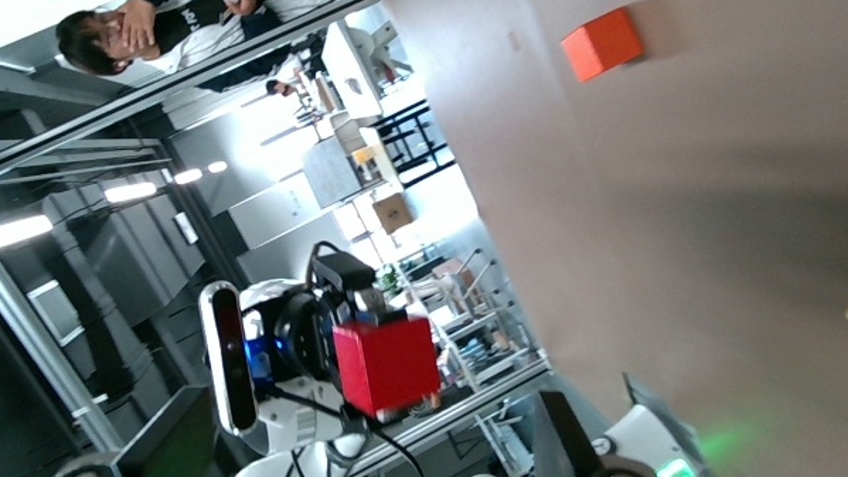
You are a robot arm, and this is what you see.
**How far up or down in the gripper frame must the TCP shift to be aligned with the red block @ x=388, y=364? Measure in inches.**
down by 2 inches

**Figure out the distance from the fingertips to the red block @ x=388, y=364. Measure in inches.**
around 6 inches

